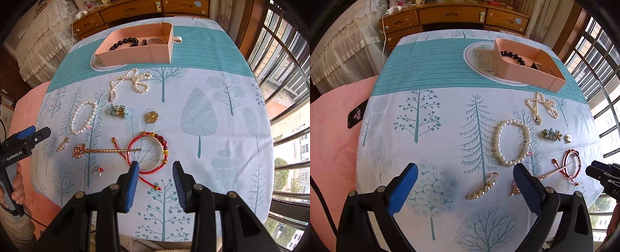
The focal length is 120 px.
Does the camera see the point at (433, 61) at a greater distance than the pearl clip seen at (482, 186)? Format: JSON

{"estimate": true}

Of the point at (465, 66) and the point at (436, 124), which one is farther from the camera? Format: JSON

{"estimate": "point at (465, 66)"}

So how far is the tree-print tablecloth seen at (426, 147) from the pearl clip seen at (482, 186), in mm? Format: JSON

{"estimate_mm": 101}

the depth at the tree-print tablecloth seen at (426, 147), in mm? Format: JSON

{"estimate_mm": 173}

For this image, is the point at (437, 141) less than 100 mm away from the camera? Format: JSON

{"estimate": false}

